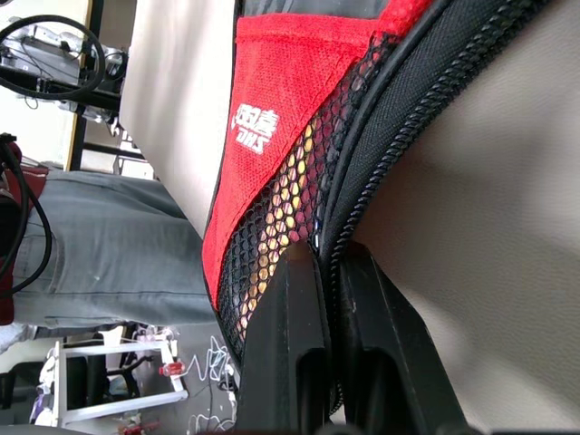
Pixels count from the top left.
(1) What is the distance between the camera and the white logo at (256, 127)?
Solution: 12.7 cm
(2) Now determine: point (487, 418) or point (408, 93), which is farther from the camera?
Solution: point (487, 418)
(3) Between the white logo at (256, 127) and point (301, 315), how far is it?
Solution: 8.1 cm
(4) Can you measure point (363, 302) to point (561, 331)?
Solution: 4.6 cm
(5) From where this photo was taken, how far away is point (345, 205)?
Solution: 7.5 cm
(6) How far from point (487, 418) is point (345, 205)?
Solution: 6.6 cm
(7) Can you tell if point (301, 315) is more than 10 cm away from the camera? Return a boolean.
Solution: false
(8) Give me the direct distance from point (408, 93) to point (515, 29).
Solution: 2.2 cm
